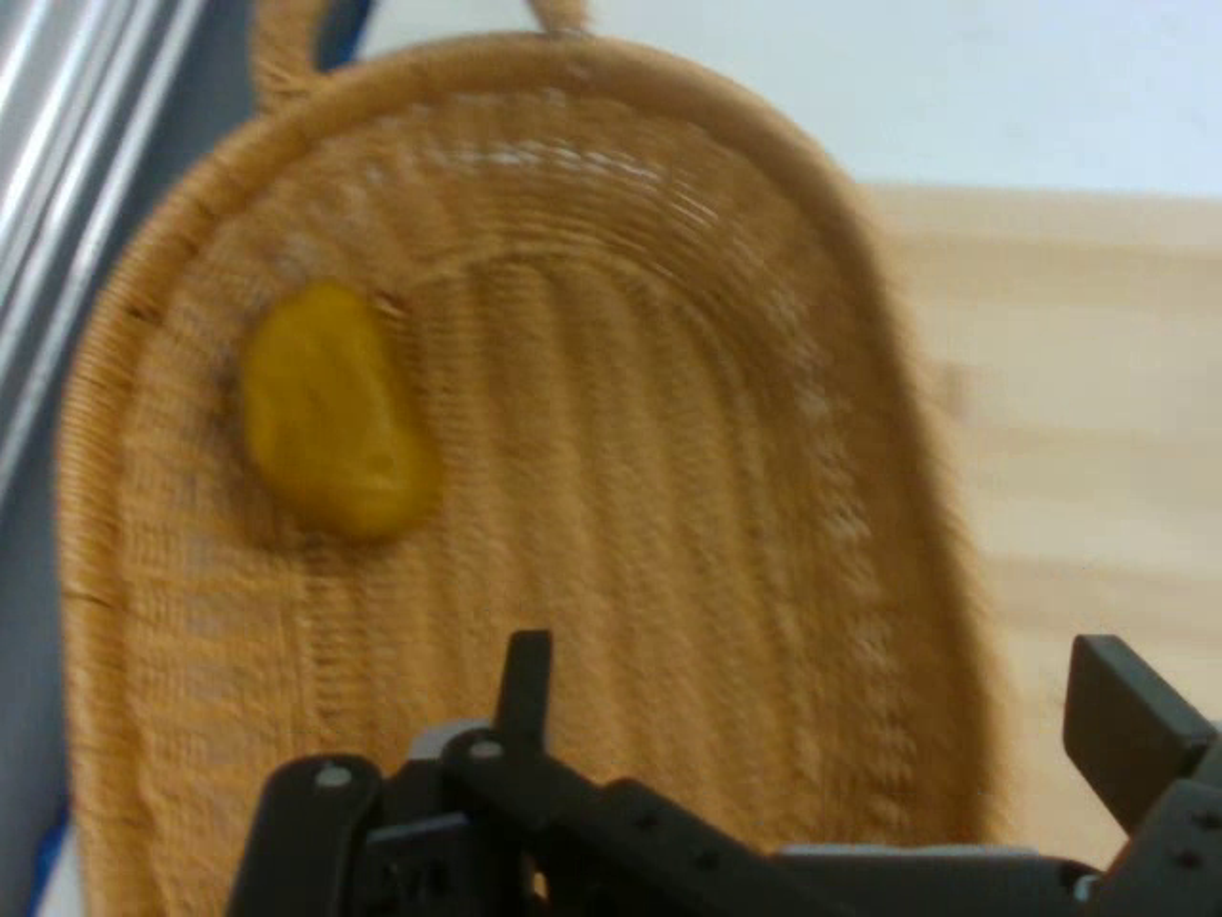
Operator: Does the yellow fruit fit in 7 centimeters of space side to side?
A: Yes
B: No
Robot: A
Operator: Please, the length of the yellow fruit?
A: 4.2 centimeters
B: 8.5 centimeters
C: 35.0 centimeters
D: 17.3 centimeters
Robot: B
Operator: How far away does the yellow fruit sit from the point where this was shot?
A: 17.0 centimeters
B: 36.8 centimeters
C: 79.9 centimeters
Robot: B
